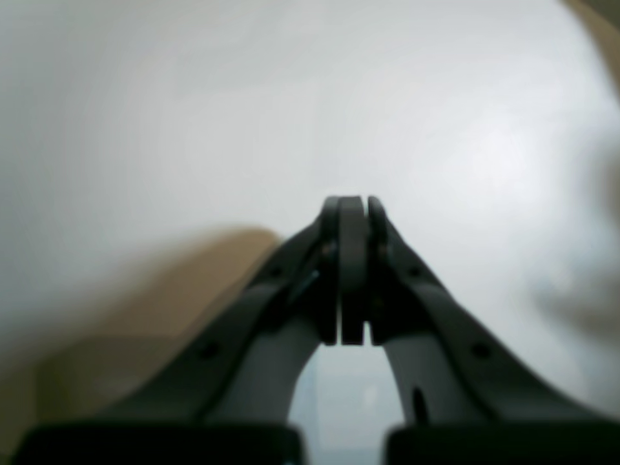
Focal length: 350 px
the surface at (230, 194) distance from lens: 15.6 centimeters.
depth of the surface at (577, 73): 15.5 centimeters.
depth of the surface at (104, 90): 15.2 centimeters.
